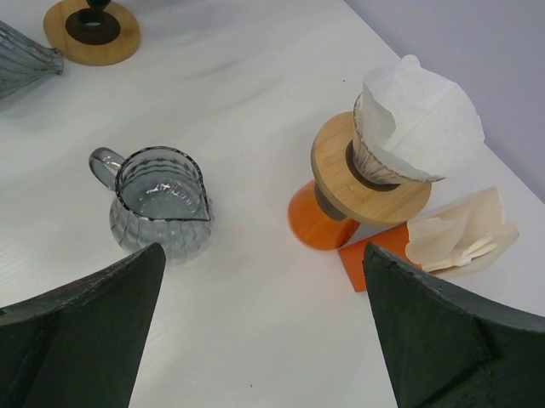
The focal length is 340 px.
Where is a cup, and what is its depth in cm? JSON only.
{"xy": [313, 223], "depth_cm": 38.2}
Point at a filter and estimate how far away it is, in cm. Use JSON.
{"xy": [415, 115], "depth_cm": 25.9}
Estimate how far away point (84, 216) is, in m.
0.363
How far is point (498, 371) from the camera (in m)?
0.063
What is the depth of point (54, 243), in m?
0.345
